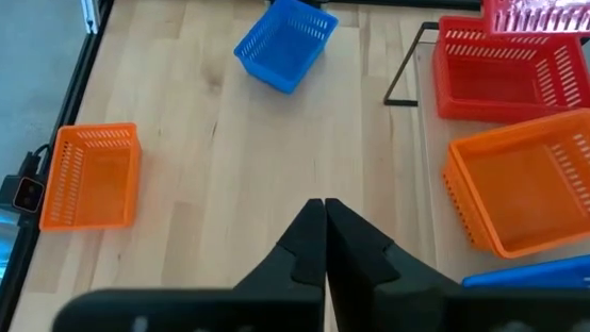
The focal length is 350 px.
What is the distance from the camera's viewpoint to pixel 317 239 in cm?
7.7

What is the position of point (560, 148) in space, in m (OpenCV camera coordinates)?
(0.285, -0.019, 0.374)

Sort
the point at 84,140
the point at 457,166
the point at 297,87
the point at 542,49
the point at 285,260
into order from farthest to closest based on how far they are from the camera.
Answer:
1. the point at 297,87
2. the point at 84,140
3. the point at 542,49
4. the point at 457,166
5. the point at 285,260

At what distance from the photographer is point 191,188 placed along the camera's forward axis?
0.518 metres

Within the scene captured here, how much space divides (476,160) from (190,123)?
0.417 m

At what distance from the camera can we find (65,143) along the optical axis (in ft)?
1.588

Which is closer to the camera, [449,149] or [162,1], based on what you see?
[449,149]

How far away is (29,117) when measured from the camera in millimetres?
1406

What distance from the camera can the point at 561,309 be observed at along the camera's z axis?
0.035 meters

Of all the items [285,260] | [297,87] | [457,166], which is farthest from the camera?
[297,87]

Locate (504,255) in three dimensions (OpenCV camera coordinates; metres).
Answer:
(0.177, 0.076, 0.295)

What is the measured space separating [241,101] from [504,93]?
0.380 m

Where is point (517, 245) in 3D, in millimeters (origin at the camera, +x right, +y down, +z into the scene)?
(210, 75, 329)

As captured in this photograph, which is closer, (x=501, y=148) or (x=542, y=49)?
(x=501, y=148)

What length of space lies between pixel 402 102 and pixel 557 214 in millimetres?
293

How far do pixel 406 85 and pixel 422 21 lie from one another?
0.495ft

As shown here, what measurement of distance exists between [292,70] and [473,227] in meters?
0.386

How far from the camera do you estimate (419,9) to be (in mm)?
662

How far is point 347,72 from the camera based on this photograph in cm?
60.5

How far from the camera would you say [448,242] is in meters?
0.359

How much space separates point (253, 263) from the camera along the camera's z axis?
0.488 m

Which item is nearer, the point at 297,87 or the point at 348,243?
the point at 348,243

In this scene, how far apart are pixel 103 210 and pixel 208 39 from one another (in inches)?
13.62
